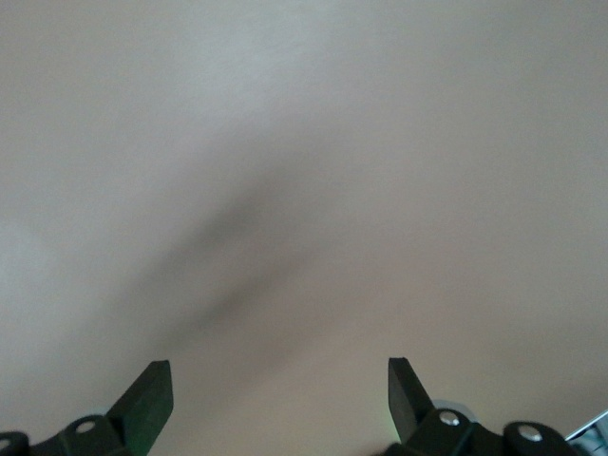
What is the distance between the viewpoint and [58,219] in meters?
0.427

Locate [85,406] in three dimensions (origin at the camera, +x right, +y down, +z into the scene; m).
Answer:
(-0.307, 0.245, 0.505)

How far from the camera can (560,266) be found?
22.21 inches

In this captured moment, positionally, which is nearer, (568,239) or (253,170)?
(253,170)

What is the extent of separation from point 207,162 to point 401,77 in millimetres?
254

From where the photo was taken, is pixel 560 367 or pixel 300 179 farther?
pixel 560 367

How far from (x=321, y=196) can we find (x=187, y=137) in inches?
6.90

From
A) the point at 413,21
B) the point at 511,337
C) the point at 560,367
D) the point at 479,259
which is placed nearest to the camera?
the point at 413,21

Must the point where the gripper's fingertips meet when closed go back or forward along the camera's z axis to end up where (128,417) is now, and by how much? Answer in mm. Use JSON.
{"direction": "back", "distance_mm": 50}

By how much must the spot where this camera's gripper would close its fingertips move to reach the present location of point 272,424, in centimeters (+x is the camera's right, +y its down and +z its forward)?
(-4.2, 24.3, 40.4)

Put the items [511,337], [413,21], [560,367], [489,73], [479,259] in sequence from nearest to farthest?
[413,21] → [489,73] → [479,259] → [511,337] → [560,367]

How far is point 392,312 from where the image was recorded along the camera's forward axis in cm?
54.0

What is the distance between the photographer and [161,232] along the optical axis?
45.1cm

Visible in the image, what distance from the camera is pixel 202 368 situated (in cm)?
51.8

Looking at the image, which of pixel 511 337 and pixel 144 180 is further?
pixel 511 337

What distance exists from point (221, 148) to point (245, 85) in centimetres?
7.6

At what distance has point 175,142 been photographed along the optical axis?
42.3cm

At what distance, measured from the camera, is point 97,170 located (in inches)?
16.47

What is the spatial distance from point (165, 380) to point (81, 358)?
0.432 metres

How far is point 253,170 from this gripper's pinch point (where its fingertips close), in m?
0.316

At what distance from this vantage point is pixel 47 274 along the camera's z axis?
0.444 metres

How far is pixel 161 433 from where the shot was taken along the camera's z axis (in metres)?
0.538

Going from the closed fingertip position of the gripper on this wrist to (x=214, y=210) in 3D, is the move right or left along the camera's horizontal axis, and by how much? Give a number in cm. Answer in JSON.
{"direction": "left", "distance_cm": 10.3}

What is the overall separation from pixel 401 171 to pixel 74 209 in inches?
15.79

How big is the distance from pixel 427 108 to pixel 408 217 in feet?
0.462

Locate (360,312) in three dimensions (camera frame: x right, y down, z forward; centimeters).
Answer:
(7.8, 11.9, 53.1)

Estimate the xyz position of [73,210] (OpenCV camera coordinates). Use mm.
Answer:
(-272, -22, 427)
